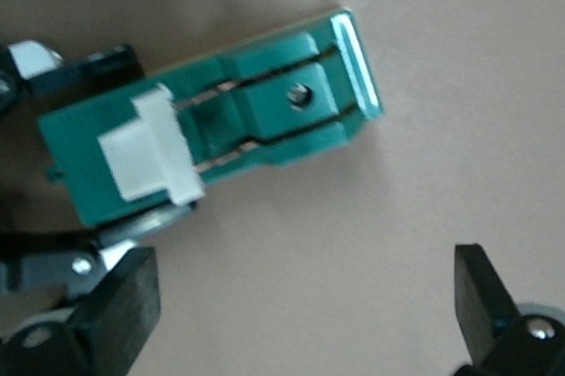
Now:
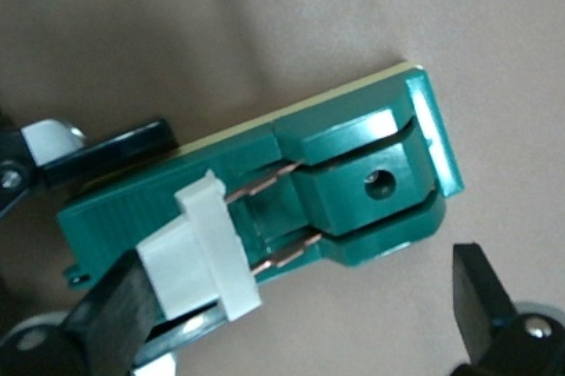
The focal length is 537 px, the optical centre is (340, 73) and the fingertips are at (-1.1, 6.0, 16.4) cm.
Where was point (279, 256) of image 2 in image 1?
[220, 157]
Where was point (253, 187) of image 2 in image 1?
[196, 97]
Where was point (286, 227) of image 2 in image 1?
[228, 136]
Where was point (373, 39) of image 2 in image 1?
out of view
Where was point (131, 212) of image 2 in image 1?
[99, 119]
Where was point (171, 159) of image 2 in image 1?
[137, 82]
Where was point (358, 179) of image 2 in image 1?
[283, 93]
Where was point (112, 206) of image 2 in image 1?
[84, 116]
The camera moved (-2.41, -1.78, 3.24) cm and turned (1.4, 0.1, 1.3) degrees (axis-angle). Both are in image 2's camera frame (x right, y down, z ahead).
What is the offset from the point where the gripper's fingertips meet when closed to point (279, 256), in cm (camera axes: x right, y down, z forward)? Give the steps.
In image 1: (220, 157)
Lens distortion: small
Corrected for the turn = (220, 157) rotated by (-1.4, -0.1, -1.3) degrees = (221, 173)
Disparity in y = 173 − 256 = -83 px
Pixels from centre = 173 − 73 = 100 px
Depth = (focal length × move down − pixels from centre × move ahead) ÷ disparity = (537 × (-1.78) − 100 × 3.24) ÷ (-83) = (-955.86 − 324) ÷ (-83) = -1279.86 ÷ (-83) = 15.4 cm
Right of the camera = (x − centre x) × depth ÷ focal length = (279 − 340) × 15.4 ÷ 537 = -1.7 cm
Down from the camera = (y − centre y) × depth ÷ focal length = (256 − 73) × 15.4 ÷ 537 = 5.2 cm
Offset = (right, down, depth) − fingertips = (-1.7, 5.2, 15.4) − (-1.1, 6.0, 16.4) = (-0.6, -0.8, -1.0) cm
Between the fingers? yes
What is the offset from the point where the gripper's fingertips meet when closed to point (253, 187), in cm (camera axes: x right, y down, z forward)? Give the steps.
In image 1: (196, 97)
Lens distortion: small
Corrected for the turn = (196, 97) rotated by (-1.4, -0.1, -1.3) degrees = (196, 113)
Disparity in y = 113 − 187 = -74 px
Pixels from centre = 113 − 73 = 40 px
Depth = (focal length × move down − pixels from centre × move ahead) ÷ disparity = (537 × (-1.78) − 40 × 3.24) ÷ (-74) = (-955.86 − 129.6) ÷ (-74) = -1085.46 ÷ (-74) = 14.7 cm
Right of the camera = (x − centre x) × depth ÷ focal length = (253 − 340) × 14.7 ÷ 537 = -2.4 cm
Down from the camera = (y − centre y) × depth ÷ focal length = (187 − 73) × 14.7 ÷ 537 = 3.1 cm
Offset = (right, down, depth) − fingertips = (-2.4, 3.1, 14.7) − (-1.1, 6.0, 16.4) = (-1.3, -2.9, -1.7) cm
Between the fingers? no
